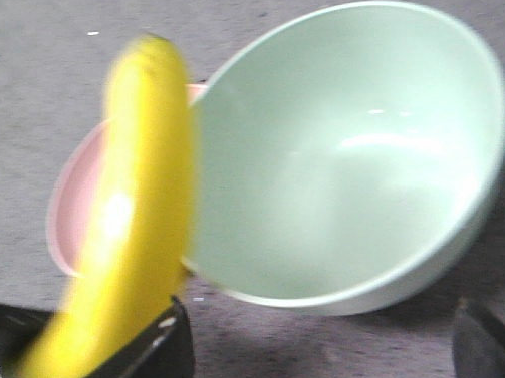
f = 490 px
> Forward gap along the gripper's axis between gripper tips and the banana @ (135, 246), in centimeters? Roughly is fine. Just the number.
8
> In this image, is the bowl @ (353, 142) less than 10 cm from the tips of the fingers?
no
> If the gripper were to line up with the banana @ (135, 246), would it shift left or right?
left
